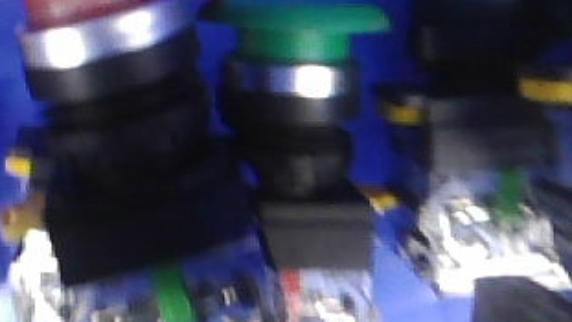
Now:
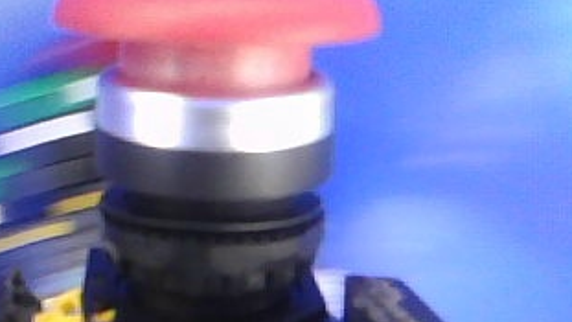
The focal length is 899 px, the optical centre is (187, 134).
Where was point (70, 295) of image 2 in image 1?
moved
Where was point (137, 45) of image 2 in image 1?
moved
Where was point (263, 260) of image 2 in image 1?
moved
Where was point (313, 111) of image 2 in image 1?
moved
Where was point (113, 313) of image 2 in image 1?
on the gripper
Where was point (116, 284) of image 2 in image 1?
on the gripper
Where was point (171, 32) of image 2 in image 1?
moved
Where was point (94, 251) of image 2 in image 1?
on the gripper
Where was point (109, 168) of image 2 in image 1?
on the gripper
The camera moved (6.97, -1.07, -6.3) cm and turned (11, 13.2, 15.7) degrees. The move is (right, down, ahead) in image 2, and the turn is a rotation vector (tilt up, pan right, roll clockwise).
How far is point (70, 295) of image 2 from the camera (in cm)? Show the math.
In image 1: it moved, so can't triangulate
Depth ≈ 11.4 cm
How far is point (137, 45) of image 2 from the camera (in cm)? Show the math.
In image 1: it moved, so can't triangulate
Depth ≈ 10.1 cm
